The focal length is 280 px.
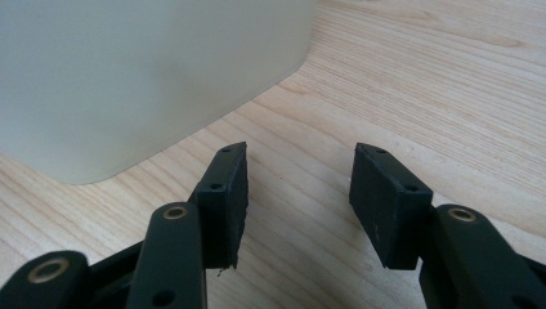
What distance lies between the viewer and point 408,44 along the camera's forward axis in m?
0.156

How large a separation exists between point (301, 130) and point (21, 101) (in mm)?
96

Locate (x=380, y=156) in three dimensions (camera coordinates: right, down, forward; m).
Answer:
(0.033, 0.000, 0.084)

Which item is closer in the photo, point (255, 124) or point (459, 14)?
point (255, 124)

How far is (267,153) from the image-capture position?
0.120 metres

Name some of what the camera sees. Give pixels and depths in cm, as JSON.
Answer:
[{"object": "tub wall", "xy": [141, 77], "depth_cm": 9.0}]

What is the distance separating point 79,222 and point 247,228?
0.064 meters

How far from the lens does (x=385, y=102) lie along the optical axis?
5.28 inches

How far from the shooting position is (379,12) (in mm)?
171

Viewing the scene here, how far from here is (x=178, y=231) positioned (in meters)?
0.061

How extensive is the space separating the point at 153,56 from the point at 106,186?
0.058 meters

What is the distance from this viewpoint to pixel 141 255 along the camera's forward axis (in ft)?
0.177

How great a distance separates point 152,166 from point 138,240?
0.030m

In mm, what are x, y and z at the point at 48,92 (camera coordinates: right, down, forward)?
(-61, -17, 76)

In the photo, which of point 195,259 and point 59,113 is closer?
point 195,259

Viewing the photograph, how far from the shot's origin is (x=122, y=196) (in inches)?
4.32

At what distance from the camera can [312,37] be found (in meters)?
0.158

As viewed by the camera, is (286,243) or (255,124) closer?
(286,243)
